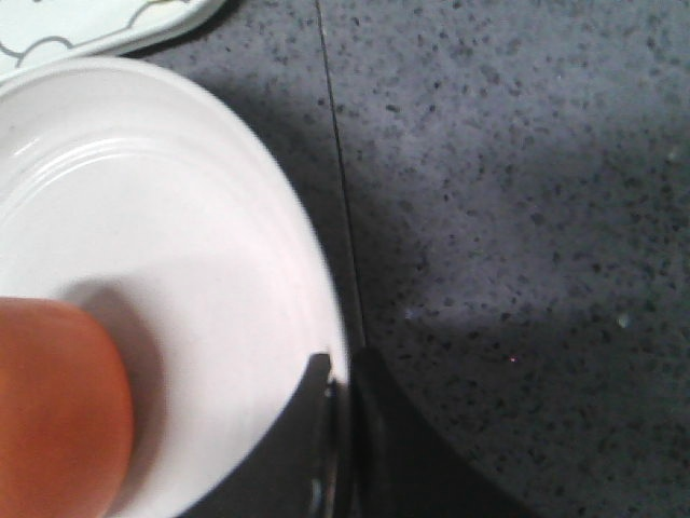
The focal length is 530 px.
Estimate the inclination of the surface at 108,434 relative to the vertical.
6 deg

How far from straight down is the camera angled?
22 deg

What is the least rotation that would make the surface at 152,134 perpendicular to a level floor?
54 deg

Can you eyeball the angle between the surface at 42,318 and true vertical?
7 deg

